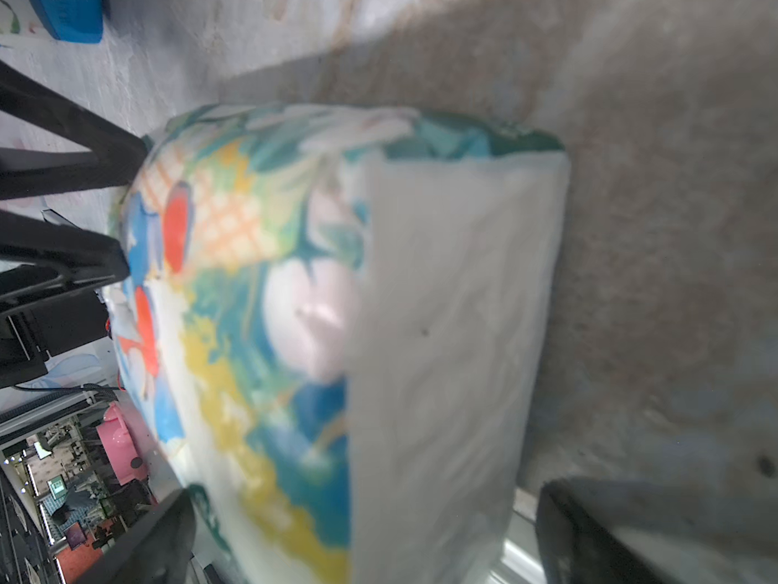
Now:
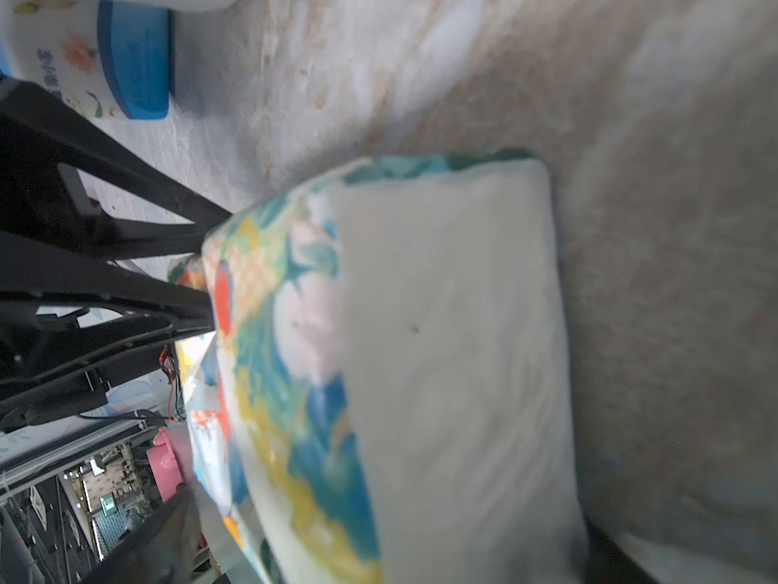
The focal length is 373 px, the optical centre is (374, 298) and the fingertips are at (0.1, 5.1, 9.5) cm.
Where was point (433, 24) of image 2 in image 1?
out of view
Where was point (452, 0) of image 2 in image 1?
out of view
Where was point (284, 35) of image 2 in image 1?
out of view
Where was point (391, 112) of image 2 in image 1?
[359, 18]
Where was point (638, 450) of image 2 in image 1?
[606, 369]
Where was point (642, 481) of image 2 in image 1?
[608, 401]
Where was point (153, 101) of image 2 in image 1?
[84, 19]
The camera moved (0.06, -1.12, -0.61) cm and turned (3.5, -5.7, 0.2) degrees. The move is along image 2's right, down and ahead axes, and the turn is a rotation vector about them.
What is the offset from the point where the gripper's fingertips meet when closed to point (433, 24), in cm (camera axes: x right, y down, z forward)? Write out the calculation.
Match in image 1: out of view, so can't triangulate
Depth by eye ≈ 8.4 cm
Right of the camera ≈ 1.3 cm
Down from the camera ≈ -5.8 cm
Offset = (right, down, depth) − fingertips = (1.3, -5.8, 8.4) − (0.1, 5.1, 9.5) = (1.2, -10.9, -1.1) cm
Would closing now pinch that exact spot? no
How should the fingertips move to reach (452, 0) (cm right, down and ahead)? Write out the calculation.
Match in image 1: out of view, so can't triangulate
Depth by eye ≈ 7.9 cm
Right of the camera ≈ 1.7 cm
Down from the camera ≈ -5.9 cm
Offset = (right, down, depth) − fingertips = (1.7, -5.9, 7.9) − (0.1, 5.1, 9.5) = (1.6, -11.0, -1.6) cm
Would closing now pinch that exact spot? no
